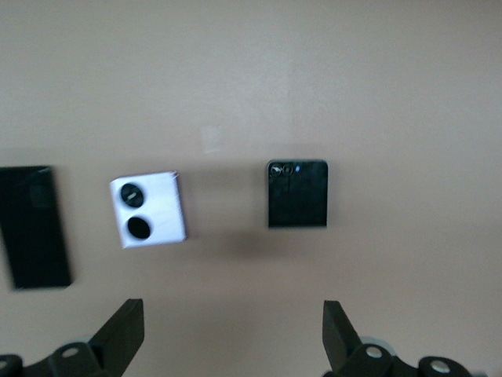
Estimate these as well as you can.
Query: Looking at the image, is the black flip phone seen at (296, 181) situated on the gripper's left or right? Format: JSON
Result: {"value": "right"}
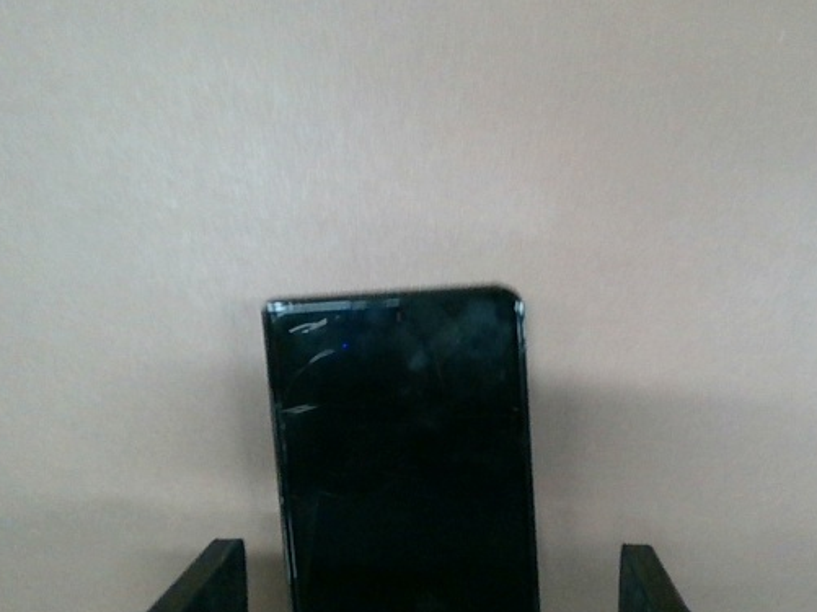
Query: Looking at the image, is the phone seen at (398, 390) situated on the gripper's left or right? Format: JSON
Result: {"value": "left"}
